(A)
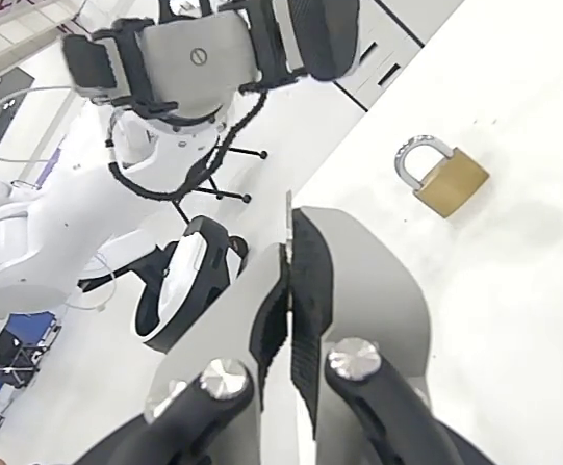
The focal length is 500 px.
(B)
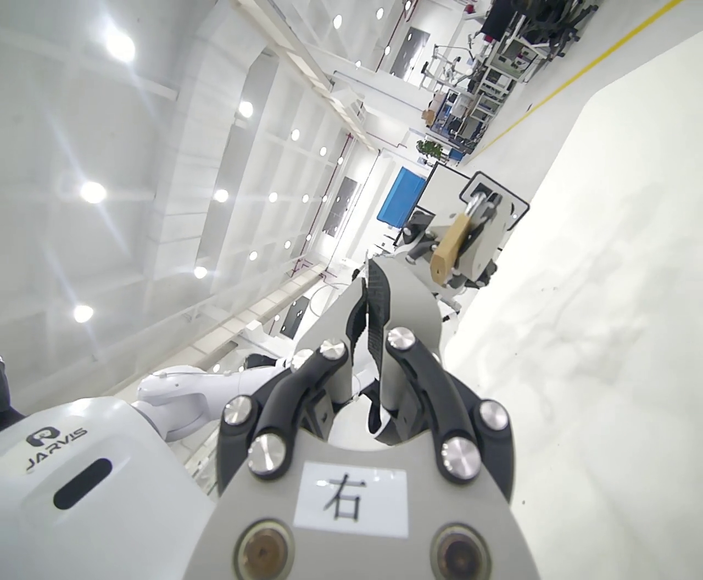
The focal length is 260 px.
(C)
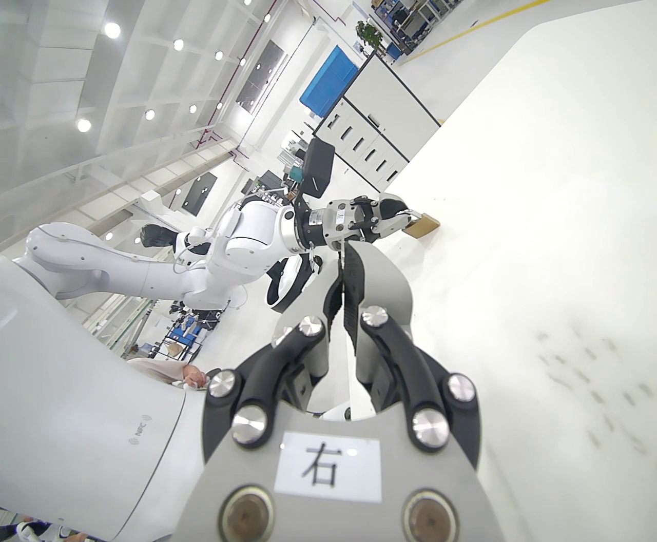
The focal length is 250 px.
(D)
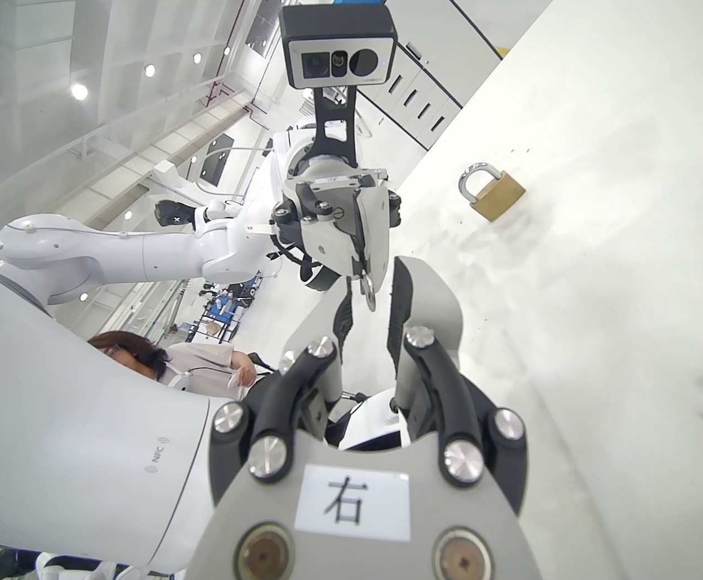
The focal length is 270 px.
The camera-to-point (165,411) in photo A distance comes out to 8 centimetres.
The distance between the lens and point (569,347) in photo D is 17 centimetres.
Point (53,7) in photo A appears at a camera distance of 572 centimetres.
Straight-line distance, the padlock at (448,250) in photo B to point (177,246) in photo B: 421 centimetres.
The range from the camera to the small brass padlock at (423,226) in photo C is 35 centimetres.
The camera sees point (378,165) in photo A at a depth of 51 centimetres.
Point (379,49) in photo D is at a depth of 14 centimetres.
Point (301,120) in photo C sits 554 centimetres from the camera.
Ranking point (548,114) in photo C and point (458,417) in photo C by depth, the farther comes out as point (548,114) in photo C.
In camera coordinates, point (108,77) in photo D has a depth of 292 centimetres.
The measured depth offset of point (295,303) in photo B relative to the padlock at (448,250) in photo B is 600 centimetres.
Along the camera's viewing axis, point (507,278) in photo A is 29 centimetres out.
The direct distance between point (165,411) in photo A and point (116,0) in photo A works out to 635 centimetres.
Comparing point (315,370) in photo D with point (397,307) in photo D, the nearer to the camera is point (315,370) in photo D.
